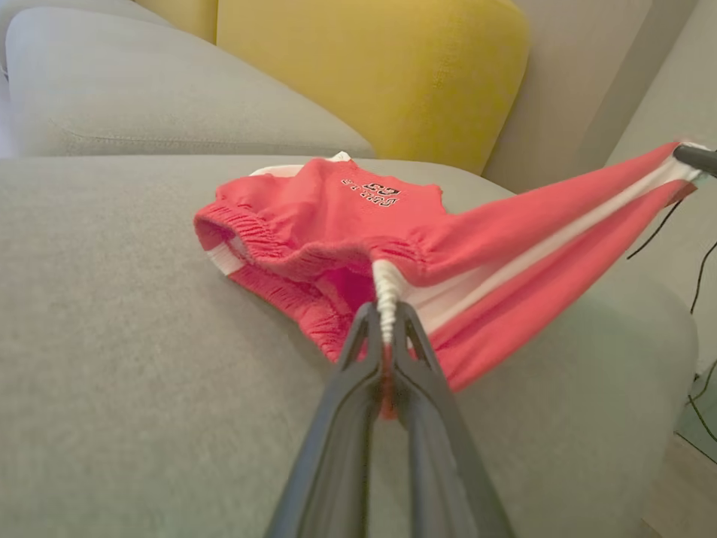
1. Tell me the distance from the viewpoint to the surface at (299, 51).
102.5 centimetres.
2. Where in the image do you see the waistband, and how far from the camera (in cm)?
(265, 242), 19.5 centimetres
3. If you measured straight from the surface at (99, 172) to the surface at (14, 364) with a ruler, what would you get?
20.3 centimetres.
